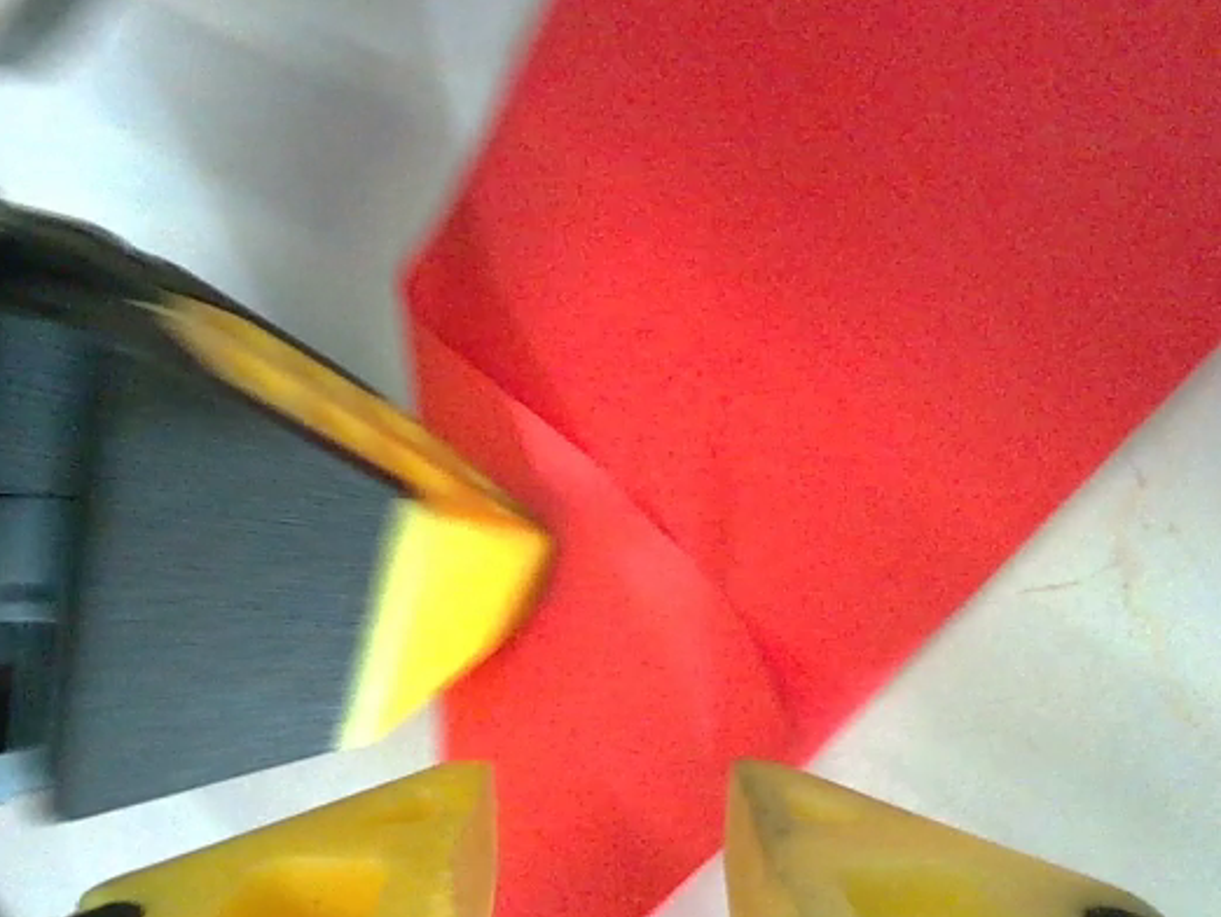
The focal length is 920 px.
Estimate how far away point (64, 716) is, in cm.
10.1
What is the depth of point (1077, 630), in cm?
10.7
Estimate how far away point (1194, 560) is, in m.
0.100
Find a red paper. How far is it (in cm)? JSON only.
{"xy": [850, 221], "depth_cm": 11.5}
